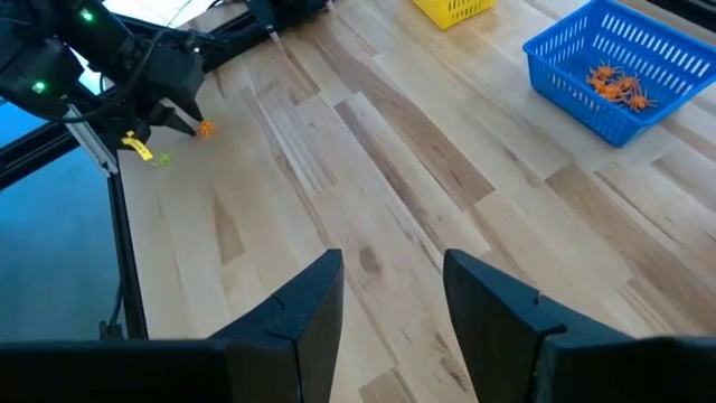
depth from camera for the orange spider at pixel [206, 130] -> 0.537 m.
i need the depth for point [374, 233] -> 0.394 m.
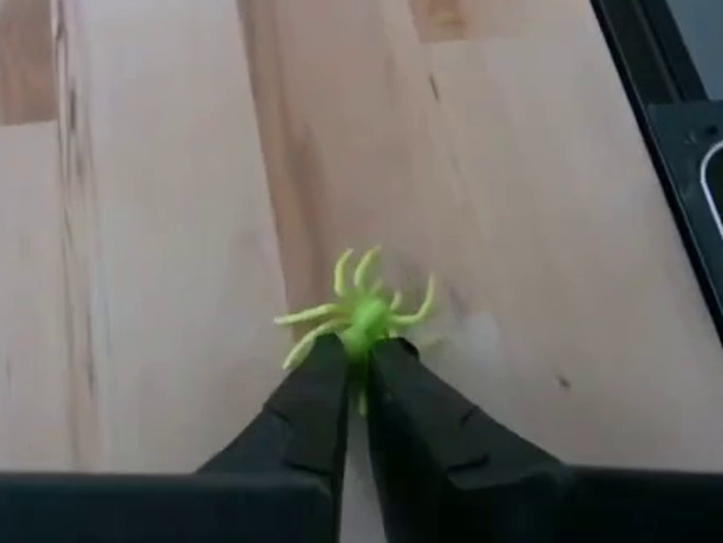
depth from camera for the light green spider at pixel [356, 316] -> 0.095 m.
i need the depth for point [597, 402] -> 0.098 m.
